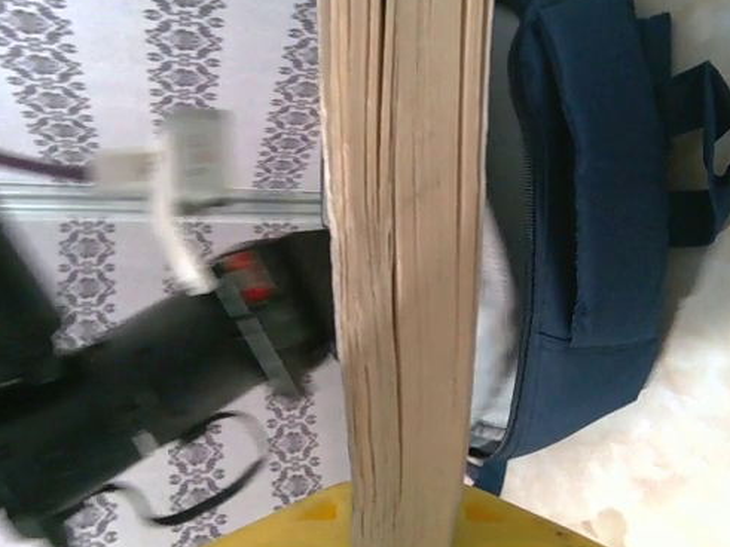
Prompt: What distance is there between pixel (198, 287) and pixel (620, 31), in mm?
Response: roughly 202 mm

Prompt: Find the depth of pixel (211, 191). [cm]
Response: That's 25.3 cm.

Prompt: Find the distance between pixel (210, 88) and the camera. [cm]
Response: The depth is 66.9 cm.

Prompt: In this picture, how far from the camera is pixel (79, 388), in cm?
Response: The camera is 22.9 cm from pixel (79, 388).

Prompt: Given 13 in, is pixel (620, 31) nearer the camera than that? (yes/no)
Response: Yes.

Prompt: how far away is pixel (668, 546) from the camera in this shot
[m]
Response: 0.267 m, roughly.

